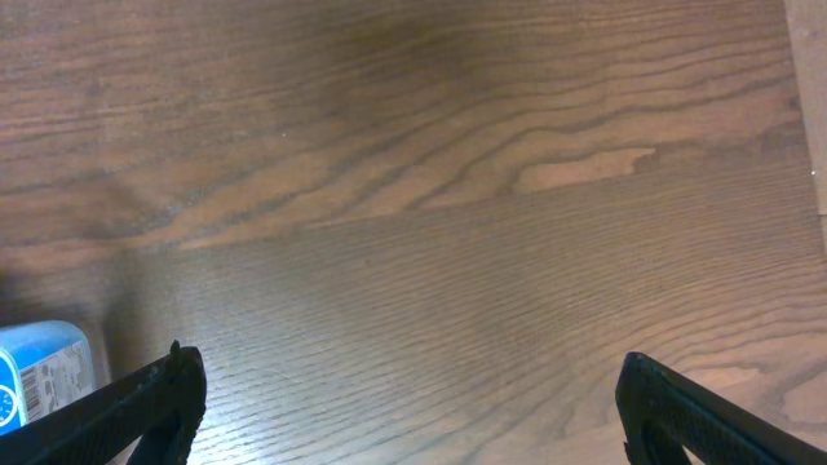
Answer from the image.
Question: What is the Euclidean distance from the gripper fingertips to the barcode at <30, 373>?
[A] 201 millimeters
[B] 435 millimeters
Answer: [A] 201 millimeters

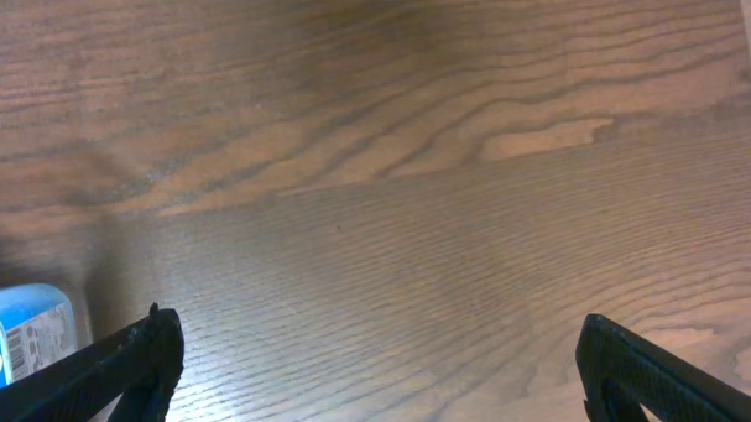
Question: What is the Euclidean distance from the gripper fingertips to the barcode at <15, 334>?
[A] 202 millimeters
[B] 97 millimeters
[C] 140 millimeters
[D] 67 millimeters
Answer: [A] 202 millimeters

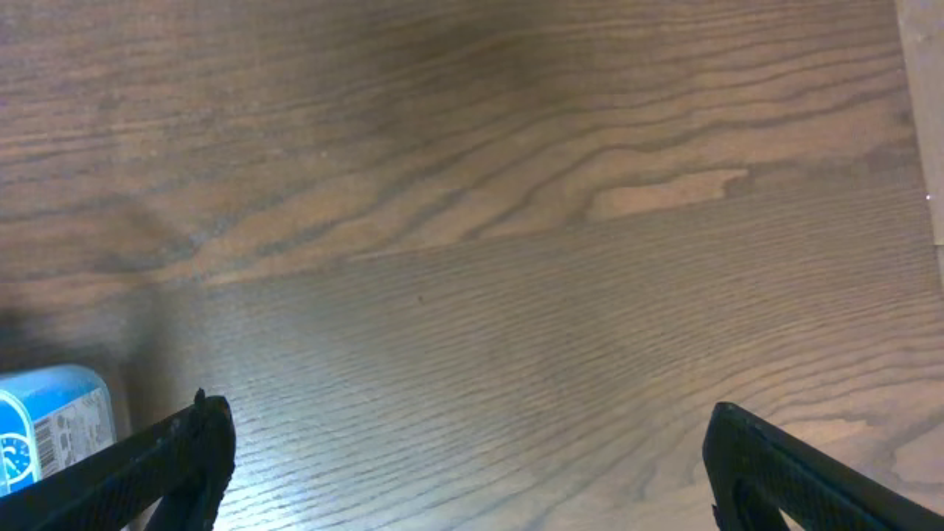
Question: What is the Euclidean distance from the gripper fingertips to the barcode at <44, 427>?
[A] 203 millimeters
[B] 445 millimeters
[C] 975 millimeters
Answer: [A] 203 millimeters

